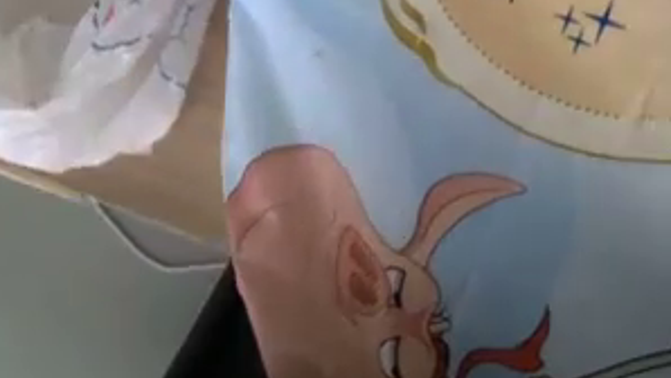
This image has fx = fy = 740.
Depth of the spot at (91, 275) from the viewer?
131.2 centimeters.
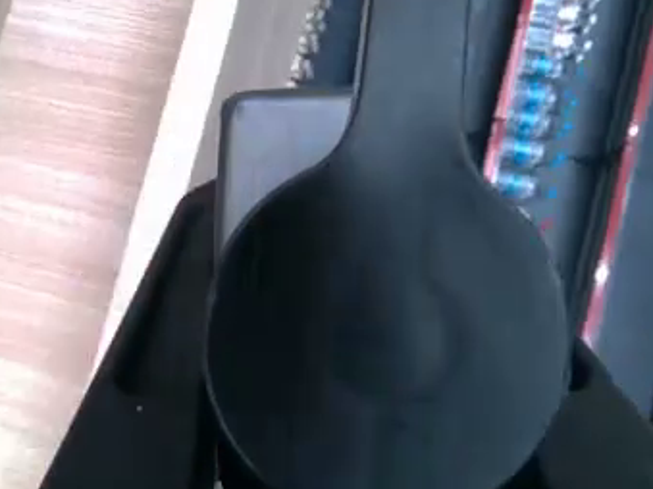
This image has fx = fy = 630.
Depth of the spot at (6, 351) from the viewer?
51.9 centimeters.
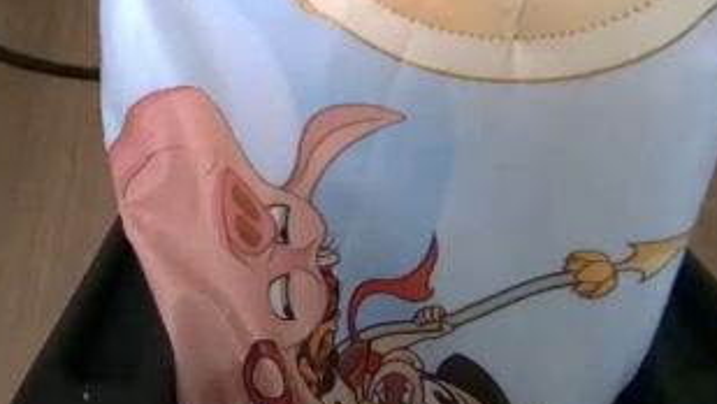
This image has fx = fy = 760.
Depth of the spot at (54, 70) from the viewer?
26.3 centimeters.
